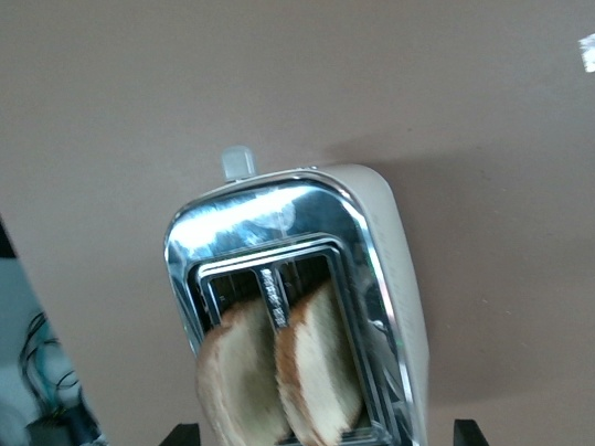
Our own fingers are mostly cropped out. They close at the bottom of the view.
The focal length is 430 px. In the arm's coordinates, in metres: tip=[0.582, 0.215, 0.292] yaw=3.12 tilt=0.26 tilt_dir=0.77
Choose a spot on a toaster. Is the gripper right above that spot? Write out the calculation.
Toaster: pixel (386, 277)
Going straight down, the gripper lands at: (374, 315)
Offset right in the picture ≈ 0.007 m
Offset up in the picture ≈ 0.024 m
Picture right, in the arm's axes = (cos(yaw), sin(yaw)) = (cos(3.12), sin(3.12)) = (-1.000, 0.022)
Picture up, in the arm's axes = (-sin(yaw), cos(yaw)) = (-0.022, -1.000)
Move = offset right × picture right + offset up × picture up = 0.007 × (-1.000, 0.022) + 0.024 × (-0.022, -1.000) = (-0.008, -0.024) m
Goal = tip + move = (0.582, 0.215) + (-0.008, -0.024) = (0.574, 0.191) m
Length of the move = √((-0.008)² + (-0.024)²) = 0.025 m
Lined up (within 0.02 m)? 0.025 ≥ 0.02, so no
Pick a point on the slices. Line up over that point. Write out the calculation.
Slices: pixel (283, 381)
Going straight down, the gripper lands at: (374, 315)
Offset right in the picture ≈ -0.049 m
Offset up in the picture ≈ -0.028 m
Picture right, in the arm's axes = (cos(yaw), sin(yaw)) = (cos(3.12), sin(3.12)) = (-1.000, 0.022)
Picture up, in the arm's axes = (-sin(yaw), cos(yaw)) = (-0.022, -1.000)
Move = offset right × picture right + offset up × picture up = -0.049 × (-1.000, 0.022) + (-0.028) × (-0.022, -1.000) = (0.050, 0.027) m
Goal = tip + move = (0.582, 0.215) + (0.050, 0.027) = (0.632, 0.242) m
Length of the move = √(0.050² + 0.027²) = 0.057 m
Already lined up (within 0.02 m)? 0.057 ≥ 0.02, so no
